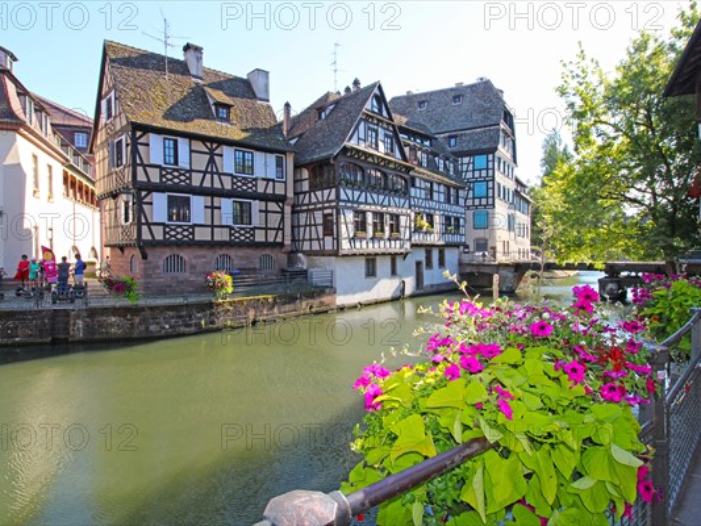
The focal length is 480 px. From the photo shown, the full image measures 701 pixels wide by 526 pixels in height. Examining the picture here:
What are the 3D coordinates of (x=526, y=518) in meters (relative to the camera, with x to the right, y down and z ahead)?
(0.62, 0.89, 1.66)

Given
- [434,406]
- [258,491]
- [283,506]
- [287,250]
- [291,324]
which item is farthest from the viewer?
[287,250]

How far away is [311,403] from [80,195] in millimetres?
28266

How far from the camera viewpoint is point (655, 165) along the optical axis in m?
16.7

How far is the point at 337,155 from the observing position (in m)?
24.0

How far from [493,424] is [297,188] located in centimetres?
2539

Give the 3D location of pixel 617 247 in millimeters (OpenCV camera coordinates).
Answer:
(10546, -600, 18780)

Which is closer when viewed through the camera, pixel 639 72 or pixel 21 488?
pixel 21 488

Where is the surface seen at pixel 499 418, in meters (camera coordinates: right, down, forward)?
(0.53, 0.56, 1.70)

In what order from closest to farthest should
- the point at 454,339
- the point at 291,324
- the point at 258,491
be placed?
1. the point at 454,339
2. the point at 258,491
3. the point at 291,324

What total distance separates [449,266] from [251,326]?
20.1 meters

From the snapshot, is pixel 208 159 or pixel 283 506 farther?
pixel 208 159

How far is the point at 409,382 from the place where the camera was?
6.94 ft

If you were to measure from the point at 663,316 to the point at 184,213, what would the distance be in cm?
1927

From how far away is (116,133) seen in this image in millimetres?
20688

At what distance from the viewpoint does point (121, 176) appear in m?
20.6

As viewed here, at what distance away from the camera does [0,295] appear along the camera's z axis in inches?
659

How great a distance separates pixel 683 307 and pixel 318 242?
20.9 metres

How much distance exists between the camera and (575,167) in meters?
19.2

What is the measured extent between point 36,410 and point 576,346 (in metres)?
11.4

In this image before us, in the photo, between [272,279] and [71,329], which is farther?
[272,279]

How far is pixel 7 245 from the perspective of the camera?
20683 mm

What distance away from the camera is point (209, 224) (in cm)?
2171
